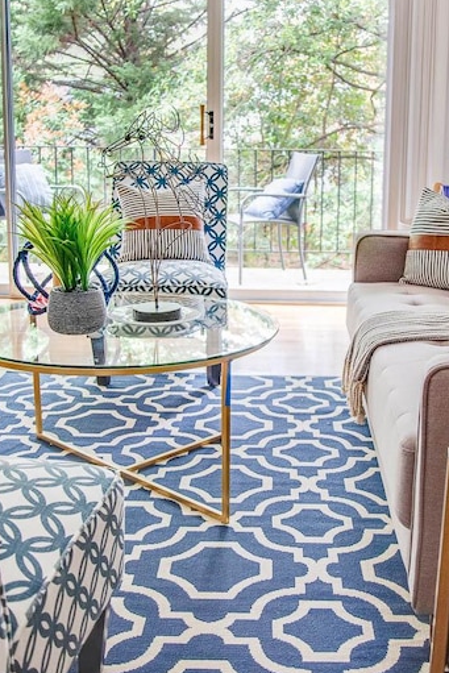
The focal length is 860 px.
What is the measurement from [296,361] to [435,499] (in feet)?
7.49

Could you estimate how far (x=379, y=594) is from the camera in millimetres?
2118

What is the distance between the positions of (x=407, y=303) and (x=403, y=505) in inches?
51.8

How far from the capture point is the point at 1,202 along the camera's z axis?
574 centimetres

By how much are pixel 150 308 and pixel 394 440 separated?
1048 mm

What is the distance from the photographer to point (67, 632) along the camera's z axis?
143 centimetres

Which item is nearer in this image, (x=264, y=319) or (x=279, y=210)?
(x=264, y=319)

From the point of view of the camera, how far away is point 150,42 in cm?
516

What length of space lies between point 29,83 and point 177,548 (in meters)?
3.77

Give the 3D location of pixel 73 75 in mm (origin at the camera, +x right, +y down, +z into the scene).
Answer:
(-930, -1606, 5298)

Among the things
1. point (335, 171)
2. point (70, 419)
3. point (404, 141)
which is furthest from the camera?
point (335, 171)

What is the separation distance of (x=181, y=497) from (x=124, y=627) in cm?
62

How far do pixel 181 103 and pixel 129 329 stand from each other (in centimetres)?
289

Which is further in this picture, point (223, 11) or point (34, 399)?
point (223, 11)

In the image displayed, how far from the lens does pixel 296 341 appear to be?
443cm

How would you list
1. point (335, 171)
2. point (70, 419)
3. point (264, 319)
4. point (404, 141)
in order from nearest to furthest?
1. point (264, 319)
2. point (70, 419)
3. point (404, 141)
4. point (335, 171)

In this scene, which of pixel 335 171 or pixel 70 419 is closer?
pixel 70 419

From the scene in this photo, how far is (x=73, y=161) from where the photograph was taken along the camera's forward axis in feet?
19.1

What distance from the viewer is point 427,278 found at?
3.46 meters

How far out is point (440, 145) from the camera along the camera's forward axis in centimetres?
488

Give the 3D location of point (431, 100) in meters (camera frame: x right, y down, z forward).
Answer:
(1.18, -1.35, 4.81)

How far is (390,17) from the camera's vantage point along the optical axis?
480 centimetres

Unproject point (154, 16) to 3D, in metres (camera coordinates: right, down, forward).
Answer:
(-0.42, -1.92, 5.12)
